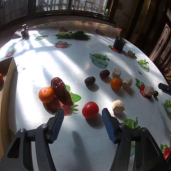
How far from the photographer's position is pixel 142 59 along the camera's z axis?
35.6 centimetres

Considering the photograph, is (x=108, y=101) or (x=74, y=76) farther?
(x=74, y=76)

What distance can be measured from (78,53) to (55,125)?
0.833 ft

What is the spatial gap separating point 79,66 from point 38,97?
143 mm

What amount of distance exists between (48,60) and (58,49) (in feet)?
0.256

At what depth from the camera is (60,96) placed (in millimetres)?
160

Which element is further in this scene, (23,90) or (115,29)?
(115,29)

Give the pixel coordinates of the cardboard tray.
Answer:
[6,84]

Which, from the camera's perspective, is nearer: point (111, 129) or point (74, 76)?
point (111, 129)

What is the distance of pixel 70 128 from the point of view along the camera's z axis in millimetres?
129

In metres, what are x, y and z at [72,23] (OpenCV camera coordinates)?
(-0.090, -0.463, 0.460)

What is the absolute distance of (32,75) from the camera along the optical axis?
7.23 inches

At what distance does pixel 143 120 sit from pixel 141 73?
0.211 metres

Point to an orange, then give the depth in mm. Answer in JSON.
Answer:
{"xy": [46, 94], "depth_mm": 135}

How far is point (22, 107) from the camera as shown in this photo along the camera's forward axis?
13.0 centimetres

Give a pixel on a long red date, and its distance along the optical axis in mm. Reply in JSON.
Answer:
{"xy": [60, 90], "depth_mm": 152}

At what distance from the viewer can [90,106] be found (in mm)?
134

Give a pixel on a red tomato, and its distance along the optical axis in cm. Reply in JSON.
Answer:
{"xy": [90, 109], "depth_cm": 13.3}

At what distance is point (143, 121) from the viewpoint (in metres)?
0.156

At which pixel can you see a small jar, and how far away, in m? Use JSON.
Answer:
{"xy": [24, 32], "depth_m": 0.349}

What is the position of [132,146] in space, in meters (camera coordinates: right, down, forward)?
(0.104, 0.131, 0.116)

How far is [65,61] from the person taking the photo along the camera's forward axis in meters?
0.239
